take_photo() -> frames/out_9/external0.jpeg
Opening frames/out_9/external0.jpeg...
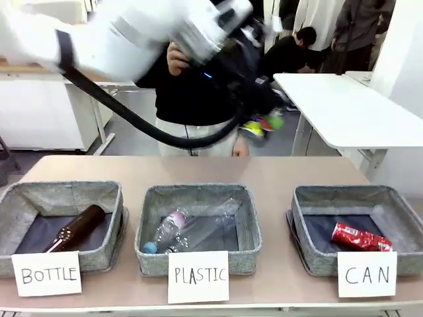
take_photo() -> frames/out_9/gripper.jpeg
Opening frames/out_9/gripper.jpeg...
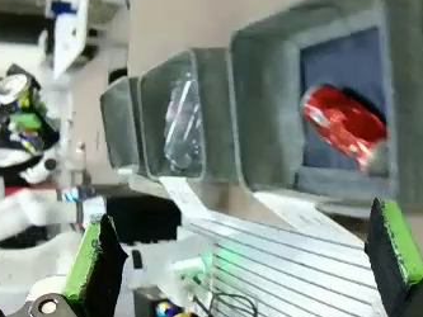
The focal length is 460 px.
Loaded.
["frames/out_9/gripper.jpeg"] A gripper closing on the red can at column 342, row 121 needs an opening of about 6.2 centimeters.
